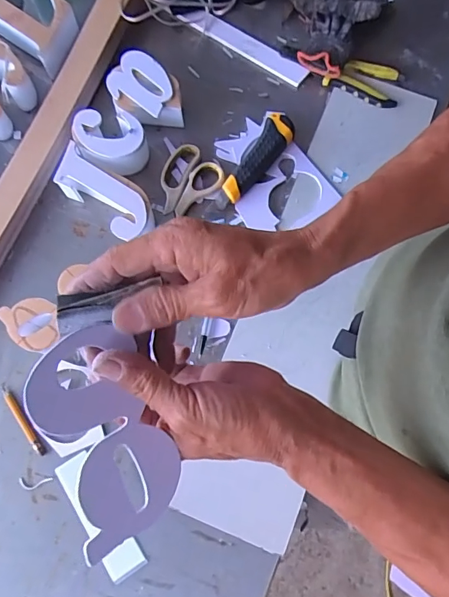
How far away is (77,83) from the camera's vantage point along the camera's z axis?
60.7 centimetres

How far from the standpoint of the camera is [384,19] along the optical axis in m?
0.650

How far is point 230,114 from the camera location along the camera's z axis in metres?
0.619

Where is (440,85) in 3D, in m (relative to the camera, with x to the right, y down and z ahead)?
(0.305, -0.301, 0.635)

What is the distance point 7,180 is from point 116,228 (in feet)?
0.542

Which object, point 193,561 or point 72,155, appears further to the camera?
point 72,155

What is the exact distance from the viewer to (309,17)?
0.632 m

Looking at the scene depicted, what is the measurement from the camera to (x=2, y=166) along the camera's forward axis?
605 mm

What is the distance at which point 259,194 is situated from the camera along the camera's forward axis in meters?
0.575

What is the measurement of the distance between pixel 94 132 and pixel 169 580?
0.523 meters

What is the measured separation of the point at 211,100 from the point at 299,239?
1.405ft

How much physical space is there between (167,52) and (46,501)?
1.940ft

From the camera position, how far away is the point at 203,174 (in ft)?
1.953

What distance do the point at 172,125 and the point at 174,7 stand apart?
170 millimetres

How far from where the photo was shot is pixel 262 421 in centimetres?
27.6

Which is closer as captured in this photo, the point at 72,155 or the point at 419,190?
the point at 419,190

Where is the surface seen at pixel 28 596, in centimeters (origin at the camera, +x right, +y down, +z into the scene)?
(-20.5, 31.3, 47.0)

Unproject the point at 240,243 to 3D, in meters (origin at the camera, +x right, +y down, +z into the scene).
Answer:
(0.009, -0.032, 0.262)

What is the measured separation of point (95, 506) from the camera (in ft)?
0.854

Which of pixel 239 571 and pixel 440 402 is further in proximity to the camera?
pixel 239 571

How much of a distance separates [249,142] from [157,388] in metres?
0.427

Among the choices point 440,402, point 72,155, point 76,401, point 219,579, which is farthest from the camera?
point 72,155

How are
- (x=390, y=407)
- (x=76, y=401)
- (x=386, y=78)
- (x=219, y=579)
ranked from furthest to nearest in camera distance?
1. (x=386, y=78)
2. (x=219, y=579)
3. (x=390, y=407)
4. (x=76, y=401)
